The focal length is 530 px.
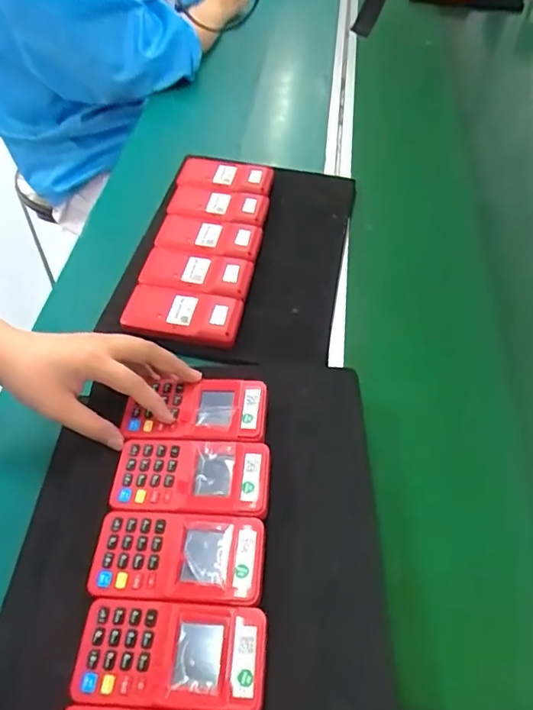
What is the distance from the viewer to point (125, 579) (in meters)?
0.38

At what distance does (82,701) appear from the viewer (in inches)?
13.11

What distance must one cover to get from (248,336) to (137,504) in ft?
0.76

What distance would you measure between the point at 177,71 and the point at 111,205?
0.920 feet

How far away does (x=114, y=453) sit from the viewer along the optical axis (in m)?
0.45

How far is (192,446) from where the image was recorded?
438 millimetres

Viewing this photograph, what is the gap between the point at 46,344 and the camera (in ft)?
1.39

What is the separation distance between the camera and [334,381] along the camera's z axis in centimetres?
51.2

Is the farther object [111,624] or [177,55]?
[177,55]

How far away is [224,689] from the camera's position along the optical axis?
0.33m

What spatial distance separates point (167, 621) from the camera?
0.36 m

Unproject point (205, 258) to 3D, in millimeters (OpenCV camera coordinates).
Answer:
(-72, -114, 625)

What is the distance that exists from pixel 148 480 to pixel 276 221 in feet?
1.35

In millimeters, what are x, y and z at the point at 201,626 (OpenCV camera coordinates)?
(-43, 183, 357)

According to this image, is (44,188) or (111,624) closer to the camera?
(111,624)

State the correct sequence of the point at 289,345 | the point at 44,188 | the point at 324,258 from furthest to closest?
1. the point at 44,188
2. the point at 324,258
3. the point at 289,345

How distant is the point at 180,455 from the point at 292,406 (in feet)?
0.39

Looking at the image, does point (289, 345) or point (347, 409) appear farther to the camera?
point (289, 345)

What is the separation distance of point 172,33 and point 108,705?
0.97m

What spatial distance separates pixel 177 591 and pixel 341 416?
8.34 inches

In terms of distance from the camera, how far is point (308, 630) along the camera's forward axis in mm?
369

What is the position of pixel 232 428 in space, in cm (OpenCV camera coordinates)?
(-2.9, 6.2, 44.8)

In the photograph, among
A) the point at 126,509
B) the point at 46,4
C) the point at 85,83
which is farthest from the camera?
the point at 85,83
